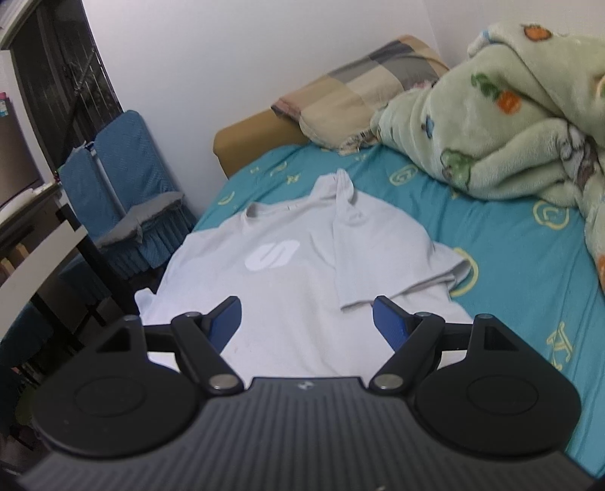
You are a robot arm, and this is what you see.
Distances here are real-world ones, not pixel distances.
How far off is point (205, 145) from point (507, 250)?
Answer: Just about 50.0 in.
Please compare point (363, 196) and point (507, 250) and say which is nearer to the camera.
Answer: Point (507, 250) sits closer.
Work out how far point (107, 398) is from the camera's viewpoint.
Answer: The depth is 1.6 in.
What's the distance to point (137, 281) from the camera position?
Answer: It's roughly 43.0 in from the lens.
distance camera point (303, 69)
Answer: Point (303, 69) sits about 41.5 in away.
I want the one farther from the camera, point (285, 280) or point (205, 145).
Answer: Looks like point (205, 145).
